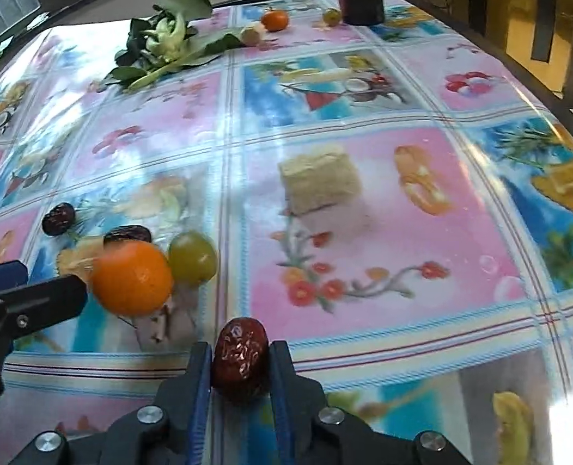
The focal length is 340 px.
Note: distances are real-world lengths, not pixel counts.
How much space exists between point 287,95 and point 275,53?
4.12 inches

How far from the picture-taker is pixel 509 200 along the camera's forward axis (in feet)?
0.51

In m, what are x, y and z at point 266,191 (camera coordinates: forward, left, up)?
(0.184, 0.011, 0.023)

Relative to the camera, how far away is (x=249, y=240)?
0.17 m

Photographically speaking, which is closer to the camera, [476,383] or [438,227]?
[476,383]

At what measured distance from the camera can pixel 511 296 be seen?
12.4 cm

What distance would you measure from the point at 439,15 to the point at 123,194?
17.40 inches

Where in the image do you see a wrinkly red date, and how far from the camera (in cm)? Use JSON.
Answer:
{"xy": [241, 365], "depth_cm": 10.5}

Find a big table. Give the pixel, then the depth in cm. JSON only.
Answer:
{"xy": [432, 183], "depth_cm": 17.1}

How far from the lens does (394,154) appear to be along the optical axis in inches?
7.40

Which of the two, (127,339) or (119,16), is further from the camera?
(119,16)

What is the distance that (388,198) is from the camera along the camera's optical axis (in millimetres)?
169

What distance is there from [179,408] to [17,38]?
163.0cm

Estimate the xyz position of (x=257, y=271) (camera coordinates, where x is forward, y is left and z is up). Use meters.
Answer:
(0.153, 0.013, -0.018)

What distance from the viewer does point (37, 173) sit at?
254 millimetres

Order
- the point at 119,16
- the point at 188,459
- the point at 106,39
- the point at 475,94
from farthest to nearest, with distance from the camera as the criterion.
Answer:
the point at 119,16 > the point at 106,39 > the point at 475,94 > the point at 188,459

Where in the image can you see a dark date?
(127, 235)

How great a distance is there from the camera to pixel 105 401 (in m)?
0.12

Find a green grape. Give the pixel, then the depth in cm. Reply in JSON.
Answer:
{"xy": [191, 257], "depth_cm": 13.7}

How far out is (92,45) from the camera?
42.2 centimetres

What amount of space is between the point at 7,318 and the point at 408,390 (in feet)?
0.48

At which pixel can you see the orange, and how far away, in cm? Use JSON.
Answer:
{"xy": [132, 278], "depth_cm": 11.9}
